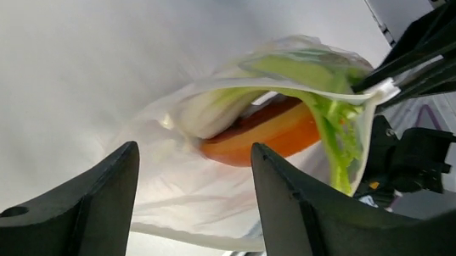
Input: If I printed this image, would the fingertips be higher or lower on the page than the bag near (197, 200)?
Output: higher
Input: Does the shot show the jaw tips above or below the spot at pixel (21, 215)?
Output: above
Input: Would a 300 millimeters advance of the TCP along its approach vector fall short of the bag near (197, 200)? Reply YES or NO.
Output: NO
